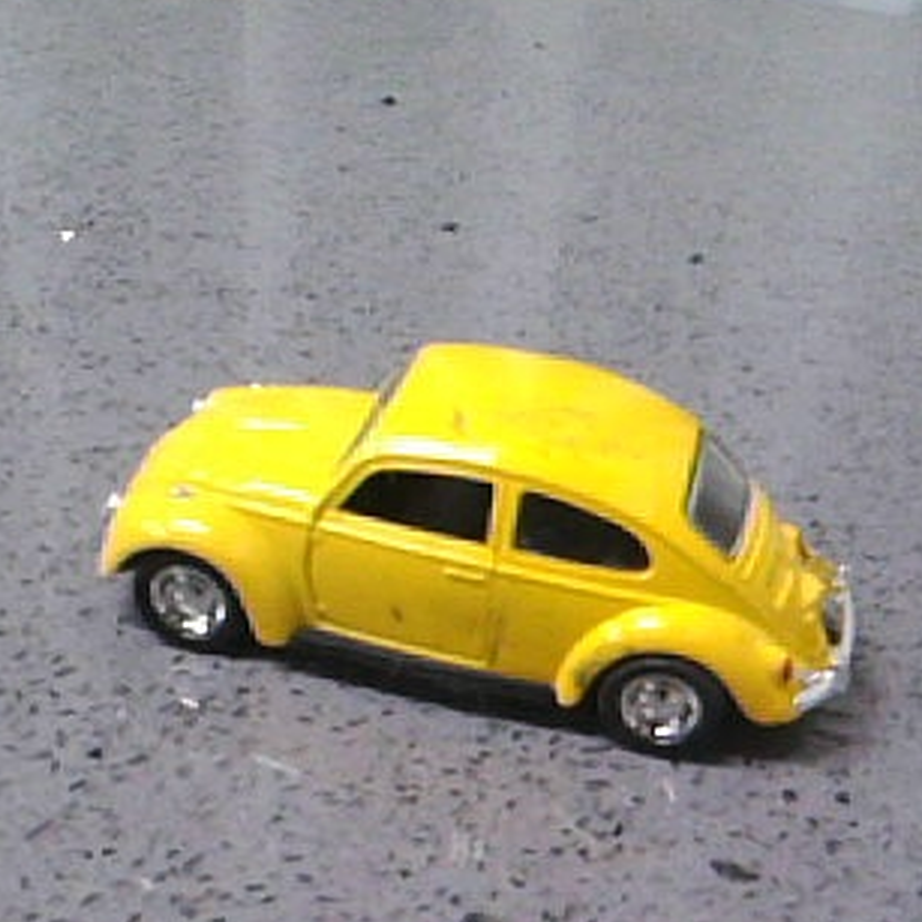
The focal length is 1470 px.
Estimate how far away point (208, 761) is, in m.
0.198
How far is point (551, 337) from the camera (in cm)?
31.4
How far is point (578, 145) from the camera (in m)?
0.412
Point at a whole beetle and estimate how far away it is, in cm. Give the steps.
Position in the image: (488, 545)
Endpoints: (148, 452), (855, 609)
Size in pixels = √((855 - 148)² + (609 - 452)²) = 724 px
Physical size ≈ 10.7 cm
Distance = focal length · physical size / size in pixels = 1470 · 10.7 / 724 = 21.7 cm
